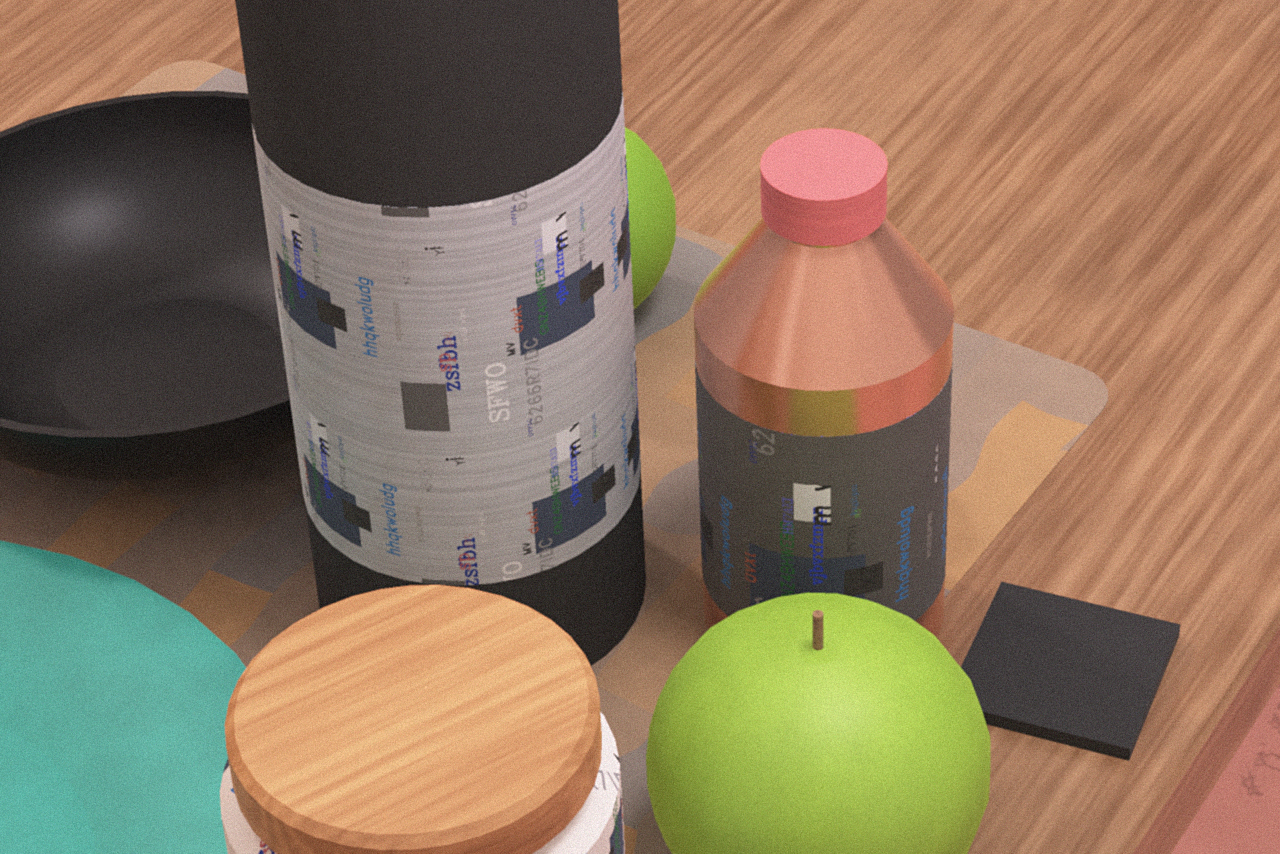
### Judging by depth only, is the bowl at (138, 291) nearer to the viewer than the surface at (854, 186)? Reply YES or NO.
NO.

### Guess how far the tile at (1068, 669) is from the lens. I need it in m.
Roughly 0.794 meters.

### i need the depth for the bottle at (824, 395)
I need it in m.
Roughly 0.736 meters.

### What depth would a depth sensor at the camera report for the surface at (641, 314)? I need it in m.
Roughly 0.924 meters.

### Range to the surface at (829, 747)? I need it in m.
Roughly 0.686 meters.

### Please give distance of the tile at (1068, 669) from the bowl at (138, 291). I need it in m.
Roughly 0.314 meters.

